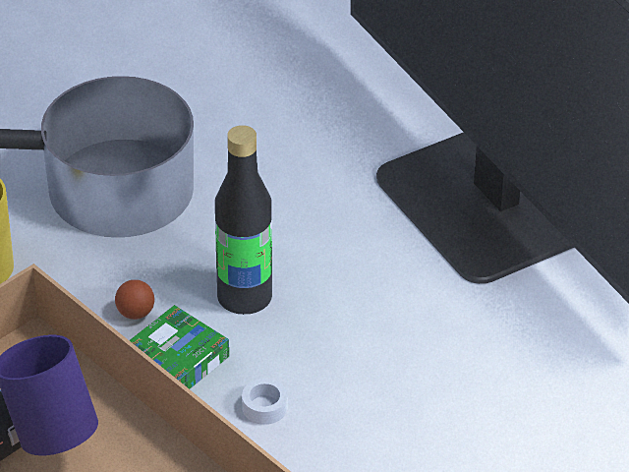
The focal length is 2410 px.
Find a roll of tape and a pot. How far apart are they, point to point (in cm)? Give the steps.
Roll of tape: pixel (264, 412), depth: about 247.7 cm
Pot: pixel (115, 144), depth: about 279.9 cm
Gap in the image plane: about 34.0 cm
Depth gap = 279.9 - 247.7 = 32.2 cm
Distance = sqrt(gap in the image plane^2 + depth gap^2) = sqrt(34.0^2 + 32.2^2) = 46.8 cm
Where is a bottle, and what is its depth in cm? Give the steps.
Location: (243, 229)
Edge pixels: (216, 220), (272, 219)
Size in the image = sqrt((272 - 216)^2 + (220 - 219)^2) = 56 px
True size: about 5.9 cm
Distance from the camera = focal length * true size / size in the image = 2410 * 5.9 / 56 = 253.9 cm
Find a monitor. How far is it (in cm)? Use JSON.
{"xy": [517, 130], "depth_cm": 258.6}
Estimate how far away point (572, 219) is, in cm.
254.8
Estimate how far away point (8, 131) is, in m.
2.666
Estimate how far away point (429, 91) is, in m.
2.740
